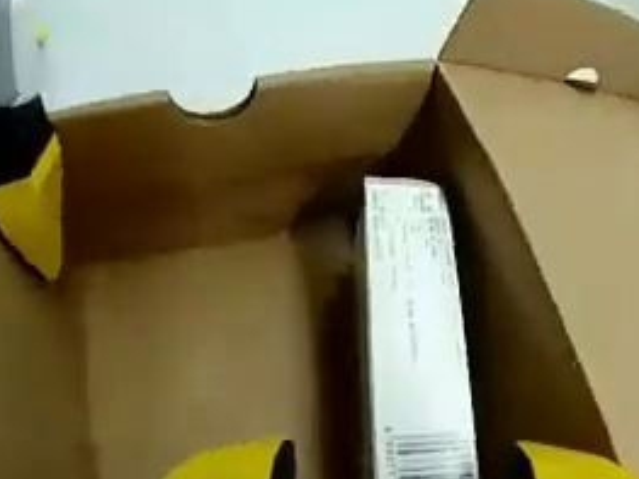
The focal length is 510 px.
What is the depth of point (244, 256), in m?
0.21
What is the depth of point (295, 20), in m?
0.32
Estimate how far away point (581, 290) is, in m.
0.13
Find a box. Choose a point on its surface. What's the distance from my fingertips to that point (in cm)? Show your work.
Where the fingertips would meet: pixel (424, 423), depth ≈ 12.8 cm
Box: pixel (421, 455), depth ≈ 12.0 cm
Forward = object depth - fingertip depth = 12.0 - 12.8 = -0.8 cm
Right of the fingertips ≈ -0.1 cm
Down from the fingertips ≈ 0.6 cm
Straight-line distance = √(forward² + right² + down²) = √((-0.8)² + (-0.1)² + 0.6²) = 1.0 cm
